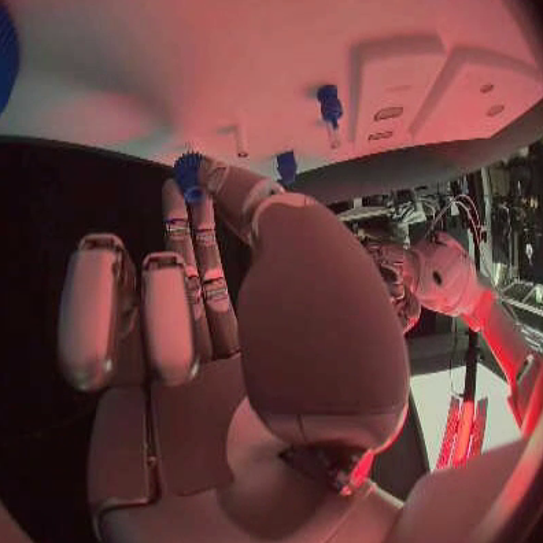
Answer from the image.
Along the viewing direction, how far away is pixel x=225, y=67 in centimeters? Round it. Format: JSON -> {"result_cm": 6}
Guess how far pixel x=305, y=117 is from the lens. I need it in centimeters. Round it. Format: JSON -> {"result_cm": 12}
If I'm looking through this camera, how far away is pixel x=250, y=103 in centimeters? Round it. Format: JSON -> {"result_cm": 10}
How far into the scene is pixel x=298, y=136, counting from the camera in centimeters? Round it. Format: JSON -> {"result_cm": 15}
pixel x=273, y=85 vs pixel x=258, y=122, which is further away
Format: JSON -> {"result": "pixel x=258, y=122"}
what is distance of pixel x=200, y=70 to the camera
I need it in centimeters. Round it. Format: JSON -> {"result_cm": 6}
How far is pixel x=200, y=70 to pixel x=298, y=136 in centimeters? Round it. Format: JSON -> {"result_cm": 10}
